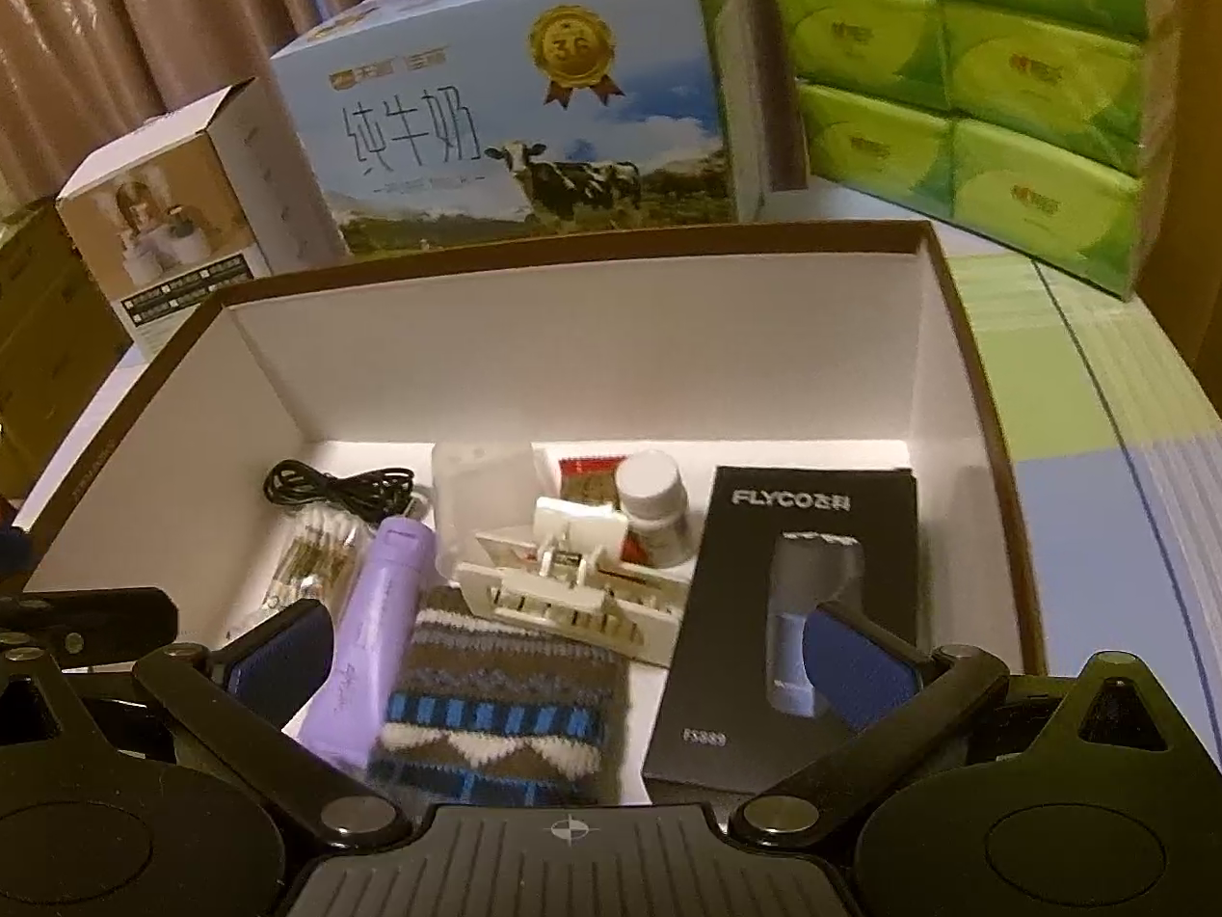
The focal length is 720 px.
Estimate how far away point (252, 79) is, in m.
0.456
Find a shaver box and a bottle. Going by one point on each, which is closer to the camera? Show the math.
Shaver box: pixel (792, 539), depth ~ 24.1 cm
Bottle: pixel (648, 482), depth ~ 27.5 cm
Depths: 24.1 < 27.5
Answer: shaver box
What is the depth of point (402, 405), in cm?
37.2
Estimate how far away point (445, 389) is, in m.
0.356
